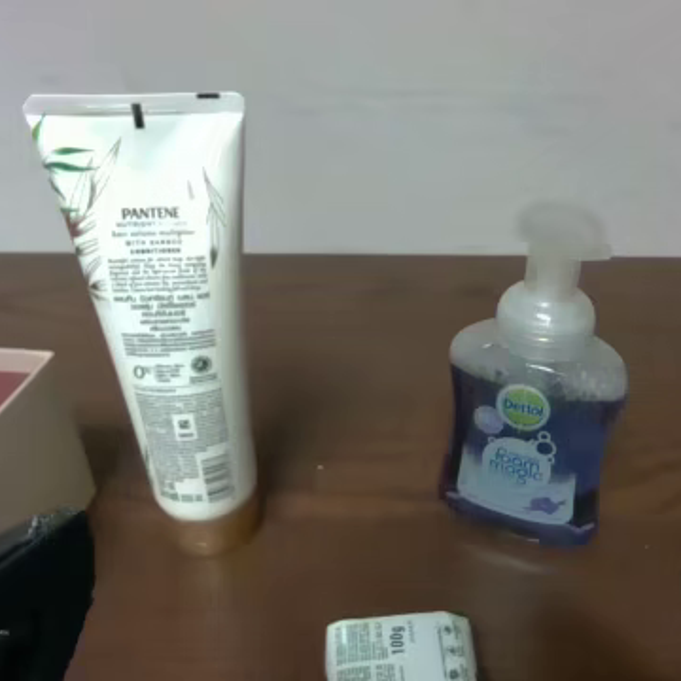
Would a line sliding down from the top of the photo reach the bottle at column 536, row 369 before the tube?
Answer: no
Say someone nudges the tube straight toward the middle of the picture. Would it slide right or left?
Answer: right
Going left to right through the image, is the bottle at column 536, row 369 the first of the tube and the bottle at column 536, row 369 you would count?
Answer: no
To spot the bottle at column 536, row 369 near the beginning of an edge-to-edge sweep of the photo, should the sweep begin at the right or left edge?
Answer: right
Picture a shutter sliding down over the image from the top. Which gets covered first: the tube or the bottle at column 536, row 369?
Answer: the tube
